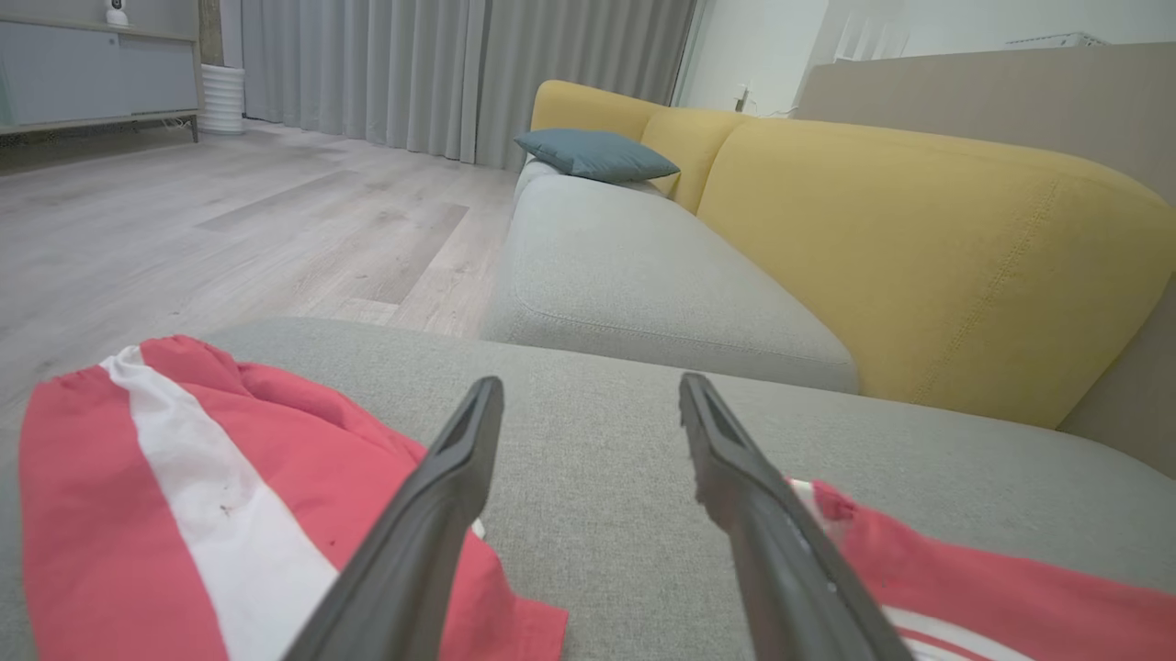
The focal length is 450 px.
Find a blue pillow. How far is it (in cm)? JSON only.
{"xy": [593, 155], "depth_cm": 155.3}
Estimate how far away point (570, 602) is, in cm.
20.1
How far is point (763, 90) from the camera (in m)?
1.881
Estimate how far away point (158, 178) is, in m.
1.657
